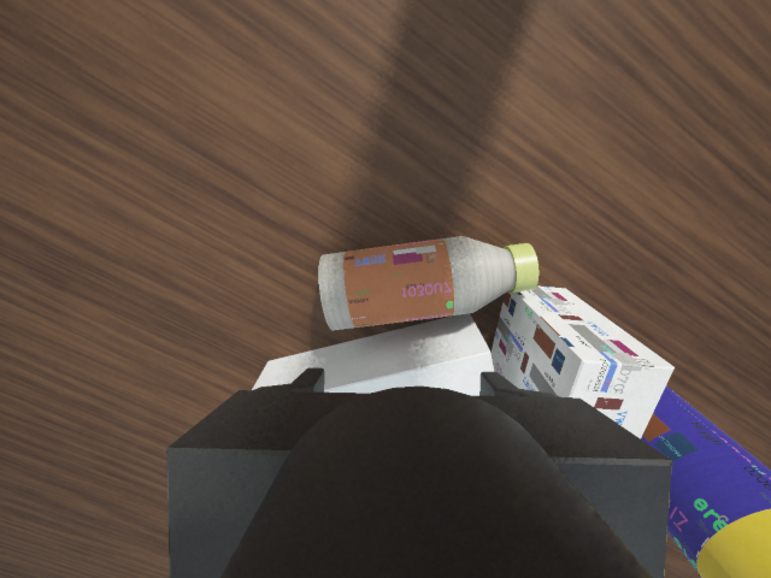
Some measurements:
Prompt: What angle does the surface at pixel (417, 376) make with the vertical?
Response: approx. 88 degrees

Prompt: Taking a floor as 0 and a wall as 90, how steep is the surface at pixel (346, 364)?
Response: approx. 90 degrees

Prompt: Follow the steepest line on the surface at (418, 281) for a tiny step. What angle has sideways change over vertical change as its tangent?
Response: approx. 70 degrees

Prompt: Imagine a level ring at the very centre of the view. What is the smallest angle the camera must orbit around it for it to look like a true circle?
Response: approx. 21 degrees

